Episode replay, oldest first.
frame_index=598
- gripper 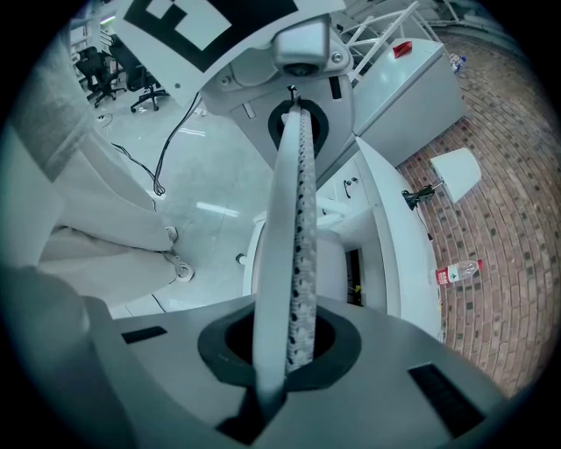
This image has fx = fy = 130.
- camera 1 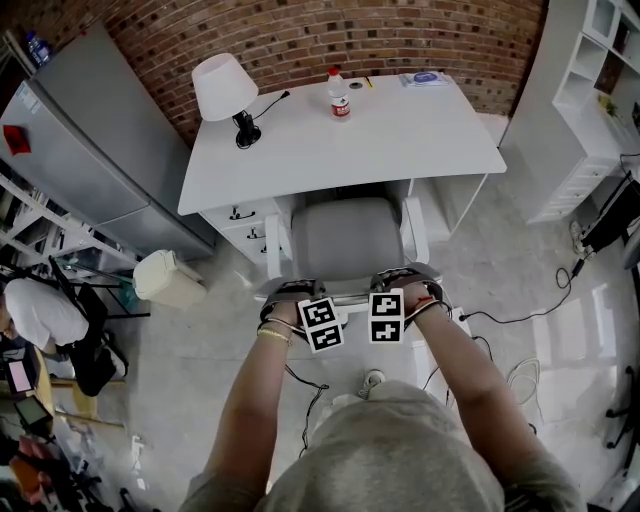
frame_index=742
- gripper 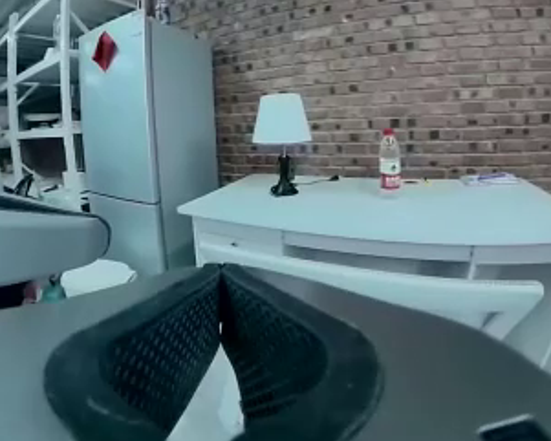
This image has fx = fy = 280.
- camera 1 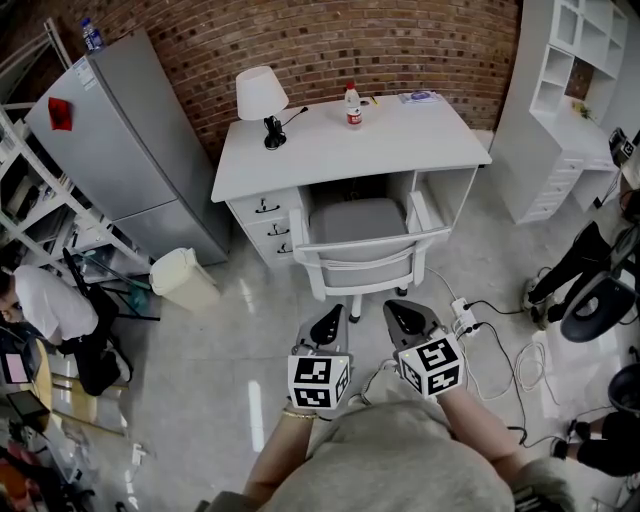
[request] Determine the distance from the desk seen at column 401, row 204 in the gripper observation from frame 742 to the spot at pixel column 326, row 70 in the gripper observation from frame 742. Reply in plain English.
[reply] They're about 75.7 centimeters apart.
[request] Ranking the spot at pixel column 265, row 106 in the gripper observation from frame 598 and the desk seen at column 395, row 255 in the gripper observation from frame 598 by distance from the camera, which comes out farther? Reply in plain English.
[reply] The desk seen at column 395, row 255 in the gripper observation from frame 598 is the more distant one.
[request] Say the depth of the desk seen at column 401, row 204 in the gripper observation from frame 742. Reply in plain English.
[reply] That's 88.9 centimeters.
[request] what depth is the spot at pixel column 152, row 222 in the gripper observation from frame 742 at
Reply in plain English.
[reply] The spot at pixel column 152, row 222 in the gripper observation from frame 742 sits about 115.0 centimeters away.
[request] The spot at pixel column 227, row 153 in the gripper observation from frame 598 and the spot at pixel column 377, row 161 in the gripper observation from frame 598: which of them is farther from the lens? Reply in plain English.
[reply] It would be the spot at pixel column 227, row 153 in the gripper observation from frame 598.
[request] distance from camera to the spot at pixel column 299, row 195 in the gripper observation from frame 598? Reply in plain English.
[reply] It's about 7.4 centimeters away.
